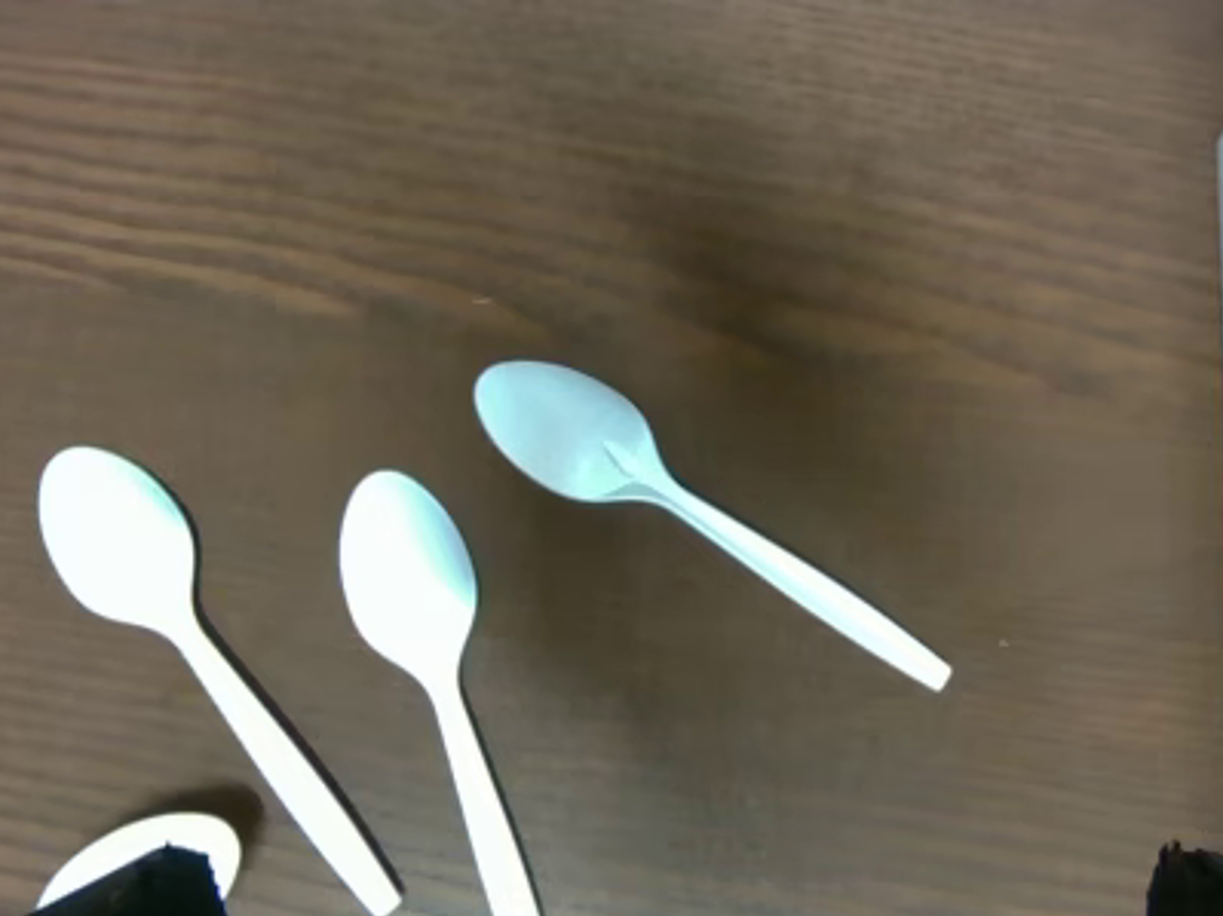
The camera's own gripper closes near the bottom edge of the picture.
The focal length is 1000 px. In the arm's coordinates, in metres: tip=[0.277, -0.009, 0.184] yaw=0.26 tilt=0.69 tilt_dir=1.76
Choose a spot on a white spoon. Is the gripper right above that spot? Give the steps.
White spoon: pixel (406, 562)
Going straight down, the gripper lands at: (625, 830)
Gap right in the image ~ -0.066 m
Gap up in the image ~ 0.075 m
Image right, in the arm's axes = (cos(yaw), sin(yaw)) = (cos(0.26), sin(0.26)) = (0.966, 0.257)
Image up, in the arm's axes = (-sin(yaw), cos(yaw)) = (-0.257, 0.966)
Move = gap right * image right + gap up * image up = -0.066 * (0.966, 0.257) + 0.075 * (-0.257, 0.966) = (-0.083, 0.055) m
Target = tip + move = (0.277, -0.009) + (-0.083, 0.055) = (0.194, 0.046) m
Length of the move = sqrt((-0.083)**2 + 0.055**2) = 0.100 m
Lined up (within 0.02 m)? 0.100 >= 0.02, so no
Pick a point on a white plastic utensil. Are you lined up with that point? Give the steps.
White plastic utensil: pixel (111, 519)
Going straight down, the gripper lands at: (625, 830)
Gap right in the image ~ -0.153 m
Gap up in the image ~ 0.086 m
Image right, in the arm's axes = (cos(yaw), sin(yaw)) = (cos(0.26), sin(0.26)) = (0.966, 0.257)
Image up, in the arm's axes = (-sin(yaw), cos(yaw)) = (-0.257, 0.966)
Move = gap right * image right + gap up * image up = -0.153 * (0.966, 0.257) + 0.086 * (-0.257, 0.966) = (-0.170, 0.044) m
Target = tip + move = (0.277, -0.009) + (-0.170, 0.044) = (0.107, 0.035) m
Length of the move = sqrt((-0.170)**2 + 0.044**2) = 0.176 m
Lined up (within 0.02 m)? 0.176 >= 0.02, so no
